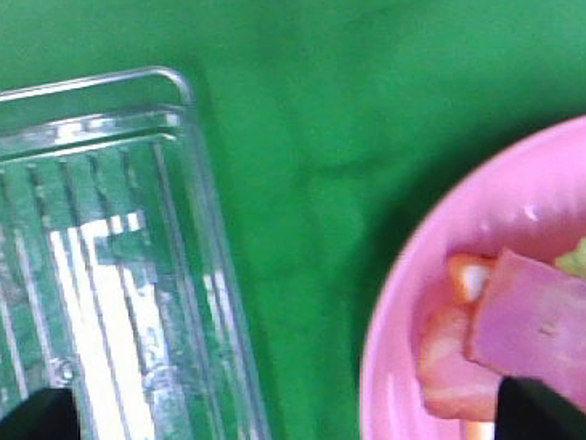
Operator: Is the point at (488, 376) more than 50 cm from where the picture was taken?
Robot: no
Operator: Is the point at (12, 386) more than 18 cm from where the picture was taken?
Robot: yes
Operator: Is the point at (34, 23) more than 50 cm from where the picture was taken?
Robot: no
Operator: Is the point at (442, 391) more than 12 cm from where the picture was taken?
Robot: yes
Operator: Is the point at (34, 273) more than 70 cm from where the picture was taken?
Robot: no
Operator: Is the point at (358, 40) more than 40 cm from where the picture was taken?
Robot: no
